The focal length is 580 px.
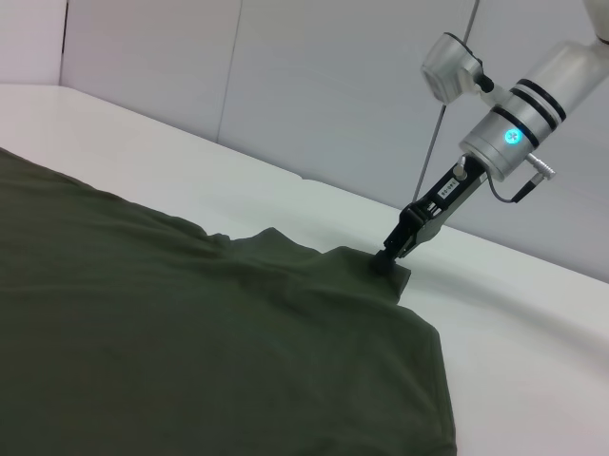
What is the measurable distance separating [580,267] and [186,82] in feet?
2.327

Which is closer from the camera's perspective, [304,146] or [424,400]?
[424,400]

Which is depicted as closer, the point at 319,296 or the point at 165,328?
the point at 165,328

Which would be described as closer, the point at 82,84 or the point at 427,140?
the point at 427,140

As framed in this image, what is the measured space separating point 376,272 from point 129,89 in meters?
0.709

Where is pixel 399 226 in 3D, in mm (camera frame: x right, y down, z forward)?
(104, -5, 596)

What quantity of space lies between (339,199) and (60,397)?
602 mm

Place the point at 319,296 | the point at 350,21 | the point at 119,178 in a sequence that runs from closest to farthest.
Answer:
1. the point at 319,296
2. the point at 119,178
3. the point at 350,21

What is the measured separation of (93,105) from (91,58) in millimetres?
115

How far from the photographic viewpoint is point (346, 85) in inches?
35.65

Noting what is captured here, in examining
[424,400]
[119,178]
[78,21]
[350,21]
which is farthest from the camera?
[78,21]

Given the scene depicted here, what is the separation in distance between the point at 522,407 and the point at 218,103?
747 mm

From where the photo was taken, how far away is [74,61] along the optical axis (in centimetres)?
113.4

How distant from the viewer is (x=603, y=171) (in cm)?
77.5

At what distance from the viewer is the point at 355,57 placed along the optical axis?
2.920 feet

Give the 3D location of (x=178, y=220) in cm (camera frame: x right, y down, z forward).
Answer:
(-12.7, -1.2, 61.8)

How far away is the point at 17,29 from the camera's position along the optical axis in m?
1.041

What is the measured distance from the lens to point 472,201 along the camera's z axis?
2.809 ft

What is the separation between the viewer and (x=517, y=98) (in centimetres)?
52.7

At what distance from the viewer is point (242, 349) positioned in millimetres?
423

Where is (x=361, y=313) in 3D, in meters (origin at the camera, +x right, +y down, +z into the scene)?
(0.055, 0.071, 0.508)

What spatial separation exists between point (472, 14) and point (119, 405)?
70.4cm

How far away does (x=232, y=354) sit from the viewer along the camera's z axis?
1.358 ft
